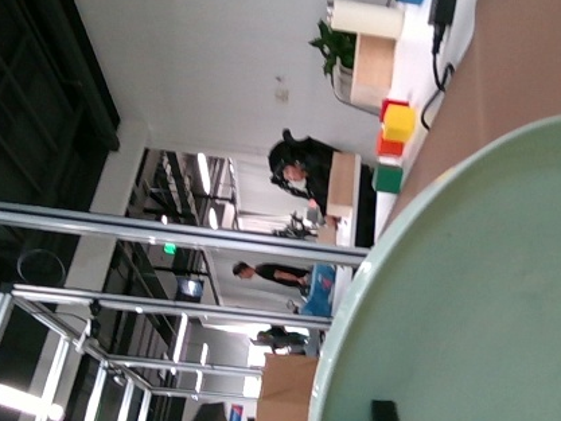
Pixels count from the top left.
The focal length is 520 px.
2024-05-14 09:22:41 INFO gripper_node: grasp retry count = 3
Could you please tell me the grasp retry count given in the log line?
3 retries
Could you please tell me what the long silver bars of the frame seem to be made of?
They seem to be made of metal.
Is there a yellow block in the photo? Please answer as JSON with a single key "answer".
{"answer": "yes"}
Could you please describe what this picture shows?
It is a sideways view of an indoor workspace with a large pale green round object up close, colored blocks and a plant on a white surface, metal framing, and a few people in the background.
What's the range from the camera to the green plate seen at (542, 332)? Answer in mm. Roughly is fine.
174 millimetres
what is distance of the spot at (493, 293) to the camera
Answer in mm. Roughly is fine.
164 millimetres
